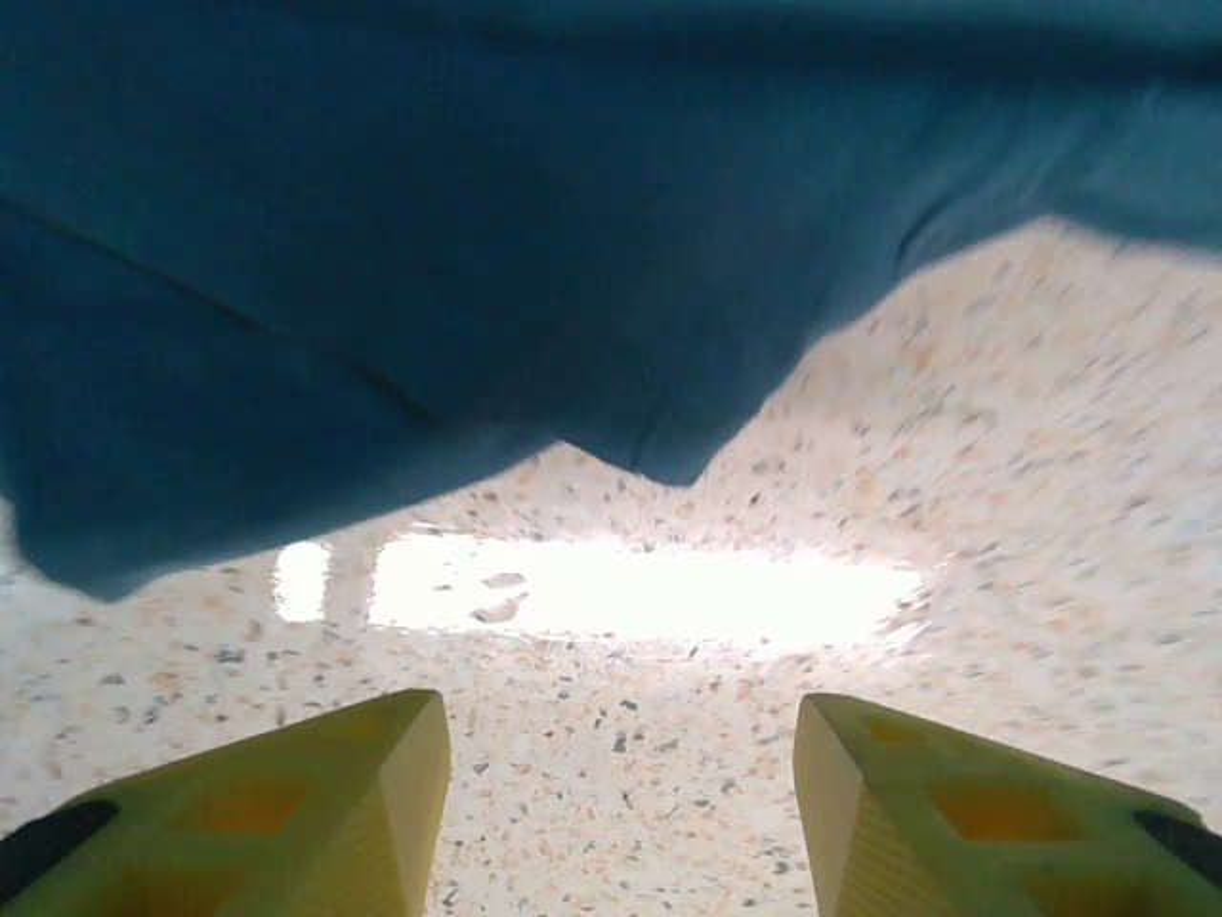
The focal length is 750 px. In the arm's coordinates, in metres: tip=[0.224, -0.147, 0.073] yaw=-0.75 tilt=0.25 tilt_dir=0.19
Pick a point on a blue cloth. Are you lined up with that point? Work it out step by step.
Blue cloth: at (340, 256)
Spot straight below the gripper: (577, 541)
Offset right in the image: about -0.041 m
Offset up in the image: about 0.057 m
Image right, in the arm's axes = (cos(yaw), sin(yaw)) = (cos(-0.75), sin(-0.75)) = (0.732, -0.682)
Image up, in the arm's axes = (-sin(yaw), cos(yaw)) = (0.682, 0.732)
Move = offset right * image right + offset up * image up = -0.041 * (0.732, -0.682) + 0.057 * (0.682, 0.732) = (0.009, 0.070) m
Goal = tip + move = (0.224, -0.147) + (0.009, 0.070) = (0.233, -0.077) m
Distance to move = sqrt(0.009^2 + 0.070^2) = 0.071 m
Lined up (within 0.02 m)? 0.071 >= 0.02, so no
